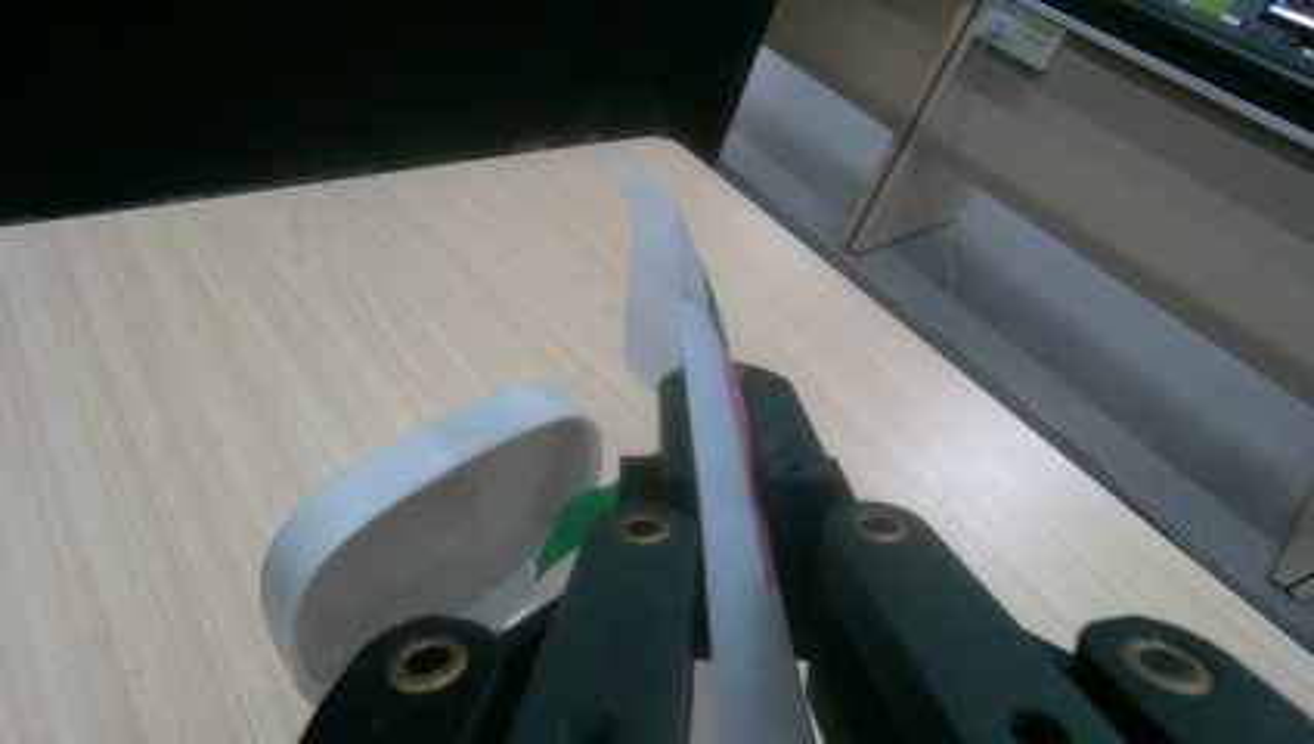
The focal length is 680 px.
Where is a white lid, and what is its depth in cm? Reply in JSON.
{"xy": [413, 540], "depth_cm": 12.7}
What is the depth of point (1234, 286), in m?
1.312
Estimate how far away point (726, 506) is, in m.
0.082
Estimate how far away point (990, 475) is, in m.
0.427
